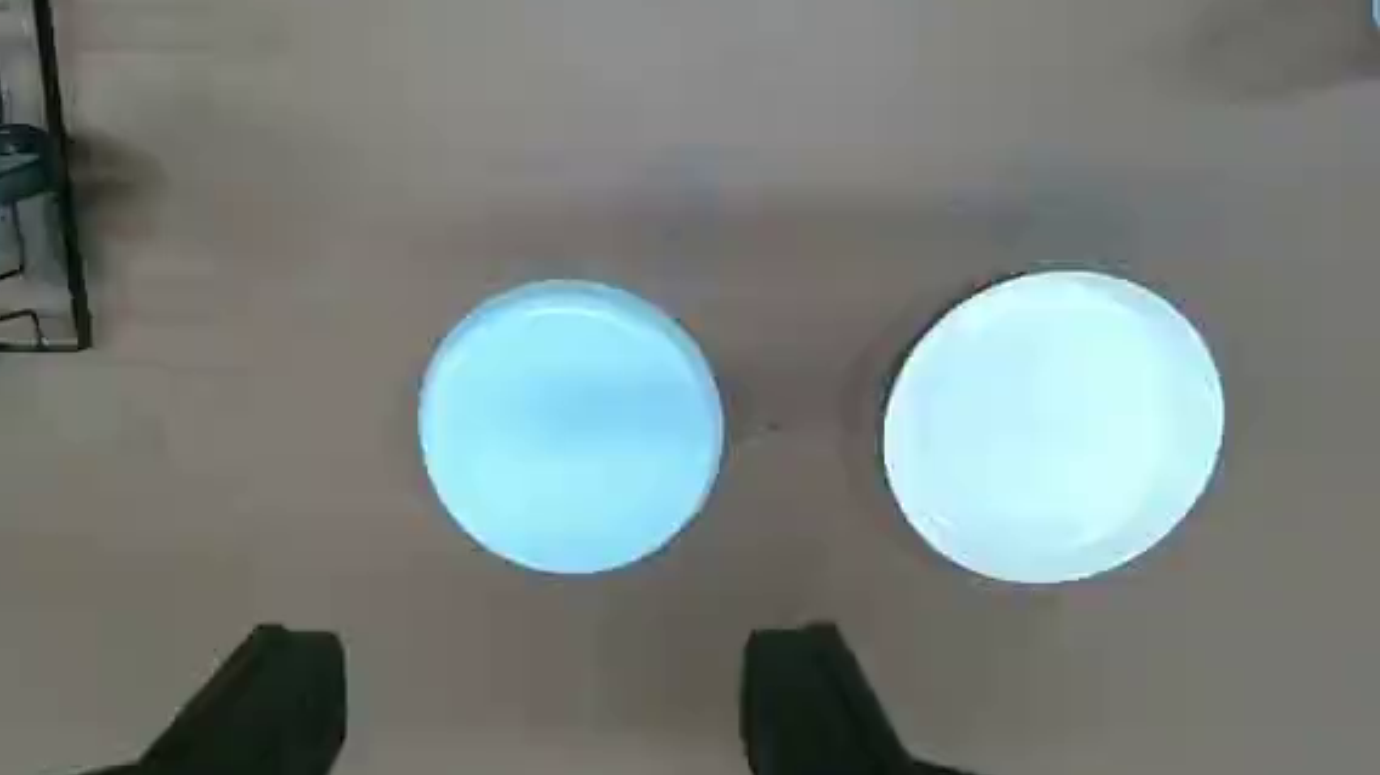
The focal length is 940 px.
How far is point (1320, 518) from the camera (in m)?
0.55
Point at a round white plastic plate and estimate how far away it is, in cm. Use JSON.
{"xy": [1053, 416], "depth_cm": 54.0}
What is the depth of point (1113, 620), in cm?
57.3
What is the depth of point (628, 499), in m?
0.55
